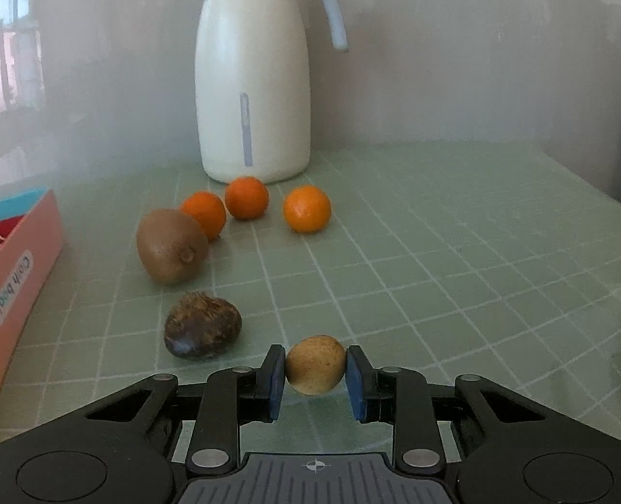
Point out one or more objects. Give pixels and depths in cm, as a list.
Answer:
- bench (461,248): 27.9 cm
- jug (254,94): 33.8 cm

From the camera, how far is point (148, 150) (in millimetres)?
458

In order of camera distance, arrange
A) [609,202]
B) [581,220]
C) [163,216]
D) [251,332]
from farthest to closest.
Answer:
1. [609,202]
2. [581,220]
3. [163,216]
4. [251,332]

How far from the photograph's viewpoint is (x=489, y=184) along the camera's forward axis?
40.0 cm

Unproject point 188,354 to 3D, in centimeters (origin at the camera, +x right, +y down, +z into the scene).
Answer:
(-6.3, 5.2, 17.4)

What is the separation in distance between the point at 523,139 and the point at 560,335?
545 millimetres

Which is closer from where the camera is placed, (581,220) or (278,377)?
(278,377)

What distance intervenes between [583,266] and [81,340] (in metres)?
0.40

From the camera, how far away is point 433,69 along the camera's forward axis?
489mm

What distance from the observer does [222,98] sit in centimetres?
34.0

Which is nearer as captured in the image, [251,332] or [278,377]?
[278,377]

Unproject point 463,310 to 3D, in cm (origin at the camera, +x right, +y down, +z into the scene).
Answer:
(9.9, 3.7, 21.6)

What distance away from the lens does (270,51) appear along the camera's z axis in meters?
0.32

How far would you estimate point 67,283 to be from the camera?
24.3 centimetres

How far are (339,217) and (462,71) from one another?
0.39 metres

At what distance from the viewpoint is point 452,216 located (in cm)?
32.9

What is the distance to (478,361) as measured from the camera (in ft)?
0.59

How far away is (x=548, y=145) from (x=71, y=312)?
81.5cm
